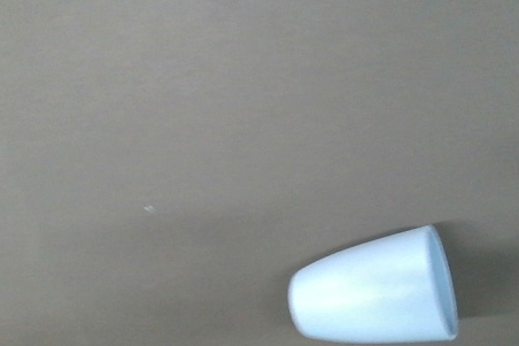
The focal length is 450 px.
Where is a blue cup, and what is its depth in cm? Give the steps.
Location: (374, 290)
Edges: (360, 244), (380, 342)
Size in the image = sqrt((380 - 360)^2 + (342 - 244)^2) = 100 px
Physical size ≈ 7.1 cm
Depth = focal length * physical size / size in the image = 450 * 7.1 / 100 = 31.9 cm
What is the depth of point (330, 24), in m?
0.303
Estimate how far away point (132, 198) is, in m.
0.398
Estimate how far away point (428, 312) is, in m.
0.273
